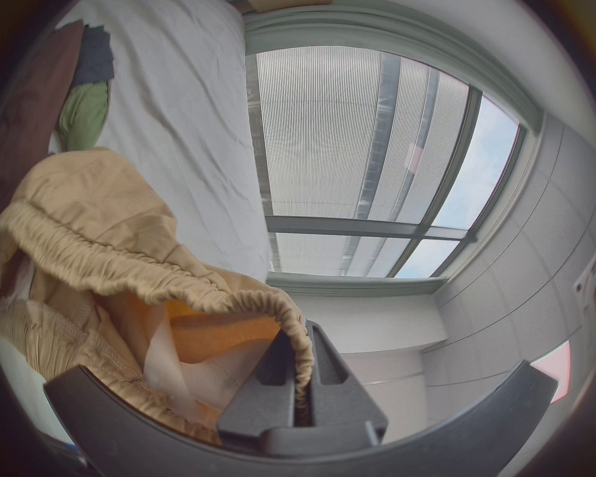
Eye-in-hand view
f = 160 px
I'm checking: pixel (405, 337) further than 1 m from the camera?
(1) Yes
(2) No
1

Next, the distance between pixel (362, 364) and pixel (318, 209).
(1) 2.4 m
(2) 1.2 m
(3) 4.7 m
1

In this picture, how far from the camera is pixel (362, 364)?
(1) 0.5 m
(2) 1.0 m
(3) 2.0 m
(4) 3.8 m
3

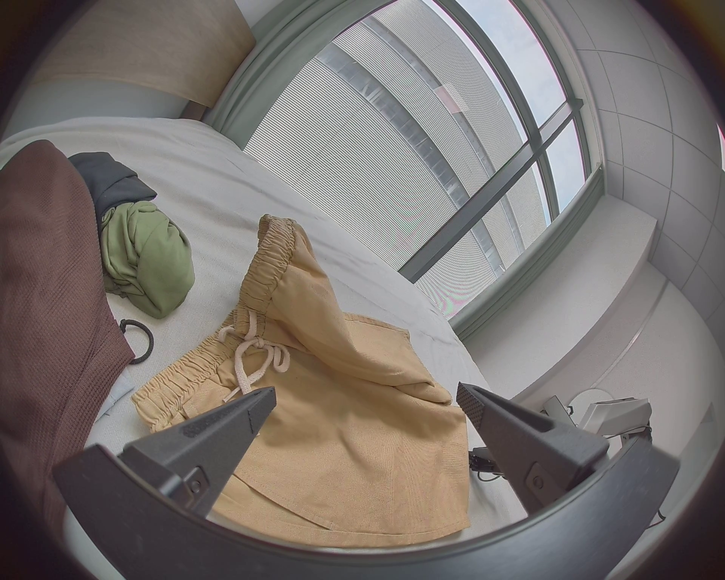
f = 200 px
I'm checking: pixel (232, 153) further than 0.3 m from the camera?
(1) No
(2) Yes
2

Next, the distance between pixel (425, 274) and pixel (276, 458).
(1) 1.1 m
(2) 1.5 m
2

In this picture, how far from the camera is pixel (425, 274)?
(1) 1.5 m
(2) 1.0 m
1

